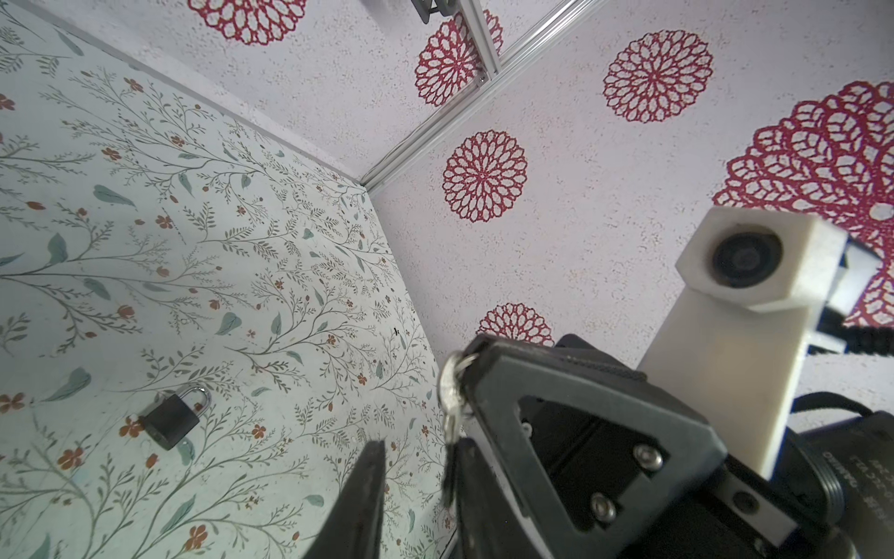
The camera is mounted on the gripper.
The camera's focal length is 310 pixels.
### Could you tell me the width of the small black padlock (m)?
~0.032 metres

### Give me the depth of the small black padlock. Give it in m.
~0.262 metres

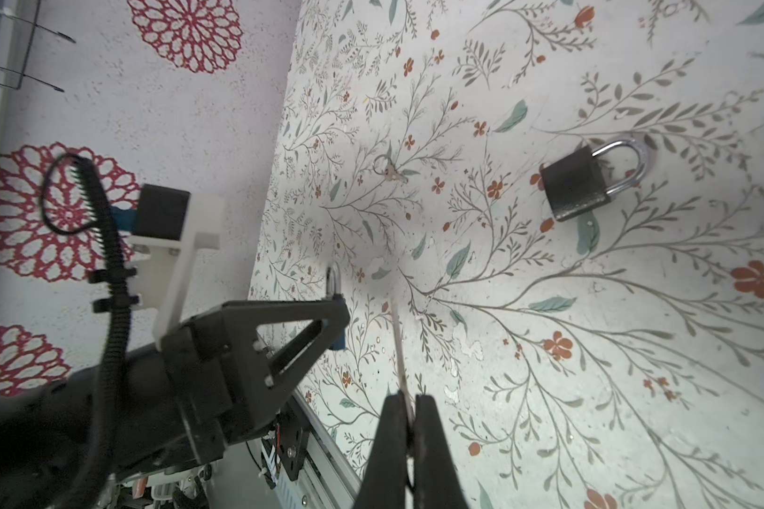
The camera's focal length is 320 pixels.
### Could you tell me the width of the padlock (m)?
~0.031 metres

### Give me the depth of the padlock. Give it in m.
~0.173 metres

